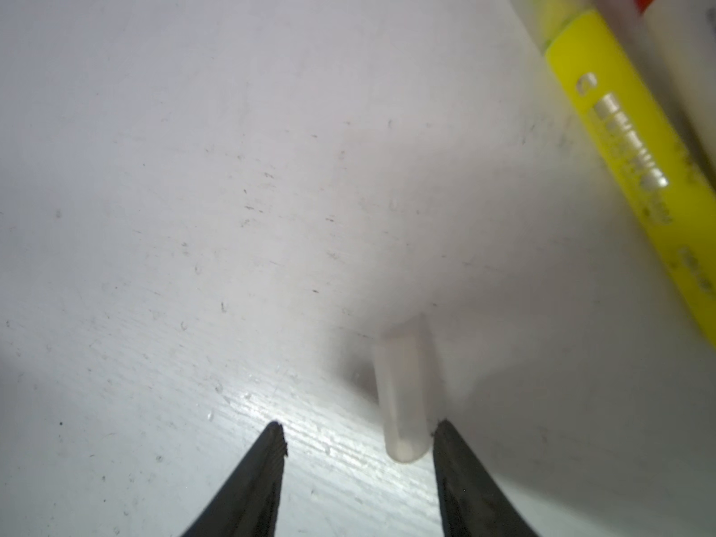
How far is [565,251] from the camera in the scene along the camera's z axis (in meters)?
0.10

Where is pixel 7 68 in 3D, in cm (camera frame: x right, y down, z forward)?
(-20.4, -10.9, 17.5)

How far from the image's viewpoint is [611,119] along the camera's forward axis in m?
0.08

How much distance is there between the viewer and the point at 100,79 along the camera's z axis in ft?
0.50

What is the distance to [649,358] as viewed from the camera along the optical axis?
0.09 m

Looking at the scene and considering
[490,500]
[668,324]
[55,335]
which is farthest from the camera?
[55,335]

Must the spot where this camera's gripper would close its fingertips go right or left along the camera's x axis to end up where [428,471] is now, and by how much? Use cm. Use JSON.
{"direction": "right", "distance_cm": 2.6}

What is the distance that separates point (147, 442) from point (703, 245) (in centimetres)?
22.0

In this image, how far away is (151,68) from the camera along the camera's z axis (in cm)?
14.3

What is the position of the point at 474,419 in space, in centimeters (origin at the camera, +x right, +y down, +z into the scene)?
(4.0, 4.9, 10.5)

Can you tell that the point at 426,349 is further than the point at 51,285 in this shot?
No

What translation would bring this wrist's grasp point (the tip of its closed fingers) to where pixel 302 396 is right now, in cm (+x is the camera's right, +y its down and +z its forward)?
(-2.2, 0.0, 2.9)

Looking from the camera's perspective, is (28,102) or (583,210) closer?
(583,210)

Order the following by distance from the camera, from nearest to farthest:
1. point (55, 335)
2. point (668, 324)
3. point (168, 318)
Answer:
point (668, 324) < point (168, 318) < point (55, 335)

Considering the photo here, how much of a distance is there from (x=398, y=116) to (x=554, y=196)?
58 mm

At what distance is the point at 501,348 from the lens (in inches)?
4.01

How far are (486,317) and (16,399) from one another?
25.8 centimetres

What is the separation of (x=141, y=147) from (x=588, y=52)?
18.0 cm

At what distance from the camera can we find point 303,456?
125 millimetres

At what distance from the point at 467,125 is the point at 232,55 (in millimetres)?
104

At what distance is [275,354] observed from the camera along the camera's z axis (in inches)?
4.97

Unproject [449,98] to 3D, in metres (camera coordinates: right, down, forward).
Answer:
(0.032, -0.056, 0.104)

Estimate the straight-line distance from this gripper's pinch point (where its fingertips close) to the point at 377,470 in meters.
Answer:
0.03

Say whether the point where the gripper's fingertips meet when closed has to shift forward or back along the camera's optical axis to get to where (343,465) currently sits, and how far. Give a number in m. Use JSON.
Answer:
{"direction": "forward", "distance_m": 0.025}

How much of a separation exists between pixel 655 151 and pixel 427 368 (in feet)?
0.29

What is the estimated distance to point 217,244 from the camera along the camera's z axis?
13.3cm

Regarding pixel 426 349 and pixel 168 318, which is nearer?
pixel 426 349
